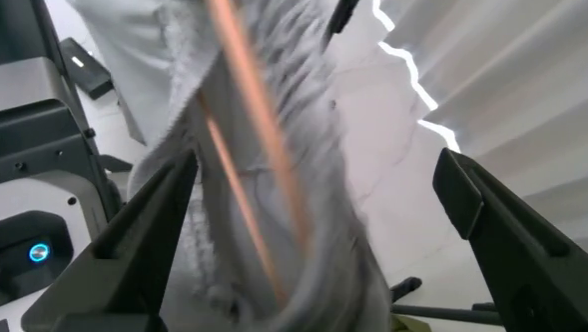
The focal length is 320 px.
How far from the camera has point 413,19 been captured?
1.324 metres

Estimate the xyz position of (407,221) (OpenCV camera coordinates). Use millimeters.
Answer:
(415, 203, 1179)

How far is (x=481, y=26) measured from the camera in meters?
1.115

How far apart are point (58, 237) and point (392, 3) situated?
153.2 centimetres

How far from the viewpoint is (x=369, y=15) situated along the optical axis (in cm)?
150.7

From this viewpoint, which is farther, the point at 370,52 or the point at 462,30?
the point at 370,52

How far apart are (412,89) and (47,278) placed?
1.421m

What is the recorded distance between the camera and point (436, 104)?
135.0 centimetres

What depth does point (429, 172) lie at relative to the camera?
1278 millimetres

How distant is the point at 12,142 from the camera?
1.005ft

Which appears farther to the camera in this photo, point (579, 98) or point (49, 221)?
point (579, 98)

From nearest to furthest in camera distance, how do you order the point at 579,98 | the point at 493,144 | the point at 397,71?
the point at 579,98
the point at 493,144
the point at 397,71

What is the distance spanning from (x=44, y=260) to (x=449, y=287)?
119.2 centimetres

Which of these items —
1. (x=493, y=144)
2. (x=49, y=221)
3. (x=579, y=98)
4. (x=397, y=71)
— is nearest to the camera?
(x=49, y=221)

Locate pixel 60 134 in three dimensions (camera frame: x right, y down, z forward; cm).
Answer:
(-23.5, -3.2, 32.0)

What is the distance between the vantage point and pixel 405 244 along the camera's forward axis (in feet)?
3.754

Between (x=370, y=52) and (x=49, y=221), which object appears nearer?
(x=49, y=221)

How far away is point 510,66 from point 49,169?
1.255 m

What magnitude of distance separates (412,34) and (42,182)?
1.430 meters

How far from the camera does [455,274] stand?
45.18 inches

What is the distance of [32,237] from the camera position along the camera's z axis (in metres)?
0.289

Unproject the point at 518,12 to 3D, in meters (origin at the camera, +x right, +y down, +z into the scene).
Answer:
(0.699, -0.477, 0.996)

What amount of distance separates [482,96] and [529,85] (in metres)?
0.161
